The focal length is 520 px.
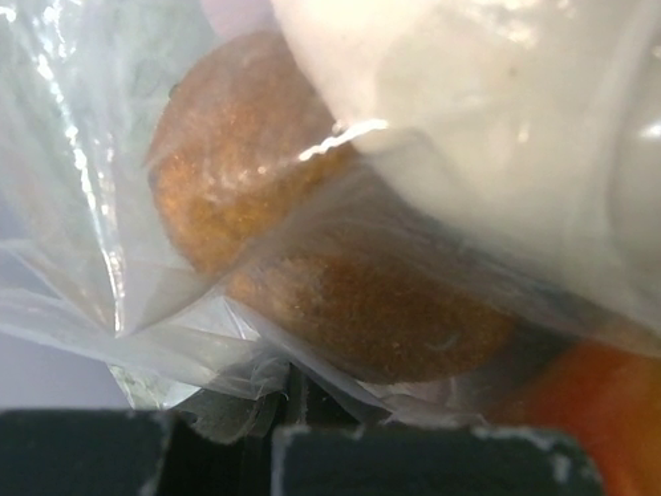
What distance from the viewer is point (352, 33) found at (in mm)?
108

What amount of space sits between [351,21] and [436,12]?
17 millimetres

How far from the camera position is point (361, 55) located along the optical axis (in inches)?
4.26

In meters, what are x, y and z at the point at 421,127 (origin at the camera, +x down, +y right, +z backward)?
(-0.025, 0.019, -0.108)

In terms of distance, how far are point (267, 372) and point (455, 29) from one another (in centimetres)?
7.5

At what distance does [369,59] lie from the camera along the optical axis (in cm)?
10.8

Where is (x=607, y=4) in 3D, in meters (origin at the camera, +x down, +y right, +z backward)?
(-0.043, 0.049, -0.093)

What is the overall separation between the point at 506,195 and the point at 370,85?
0.118 ft

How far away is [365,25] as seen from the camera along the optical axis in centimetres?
10.7

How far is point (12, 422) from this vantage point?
0.033 meters

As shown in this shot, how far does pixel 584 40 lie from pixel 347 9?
0.045 meters

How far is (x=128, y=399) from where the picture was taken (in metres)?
0.266

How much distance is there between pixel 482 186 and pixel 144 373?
184 millimetres

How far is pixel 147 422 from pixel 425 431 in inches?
0.72

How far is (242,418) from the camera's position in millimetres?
75

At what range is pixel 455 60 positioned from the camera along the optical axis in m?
0.104

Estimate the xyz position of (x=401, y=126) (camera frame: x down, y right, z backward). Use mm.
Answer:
(-25, 15, -109)

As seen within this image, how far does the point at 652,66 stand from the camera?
9.4cm
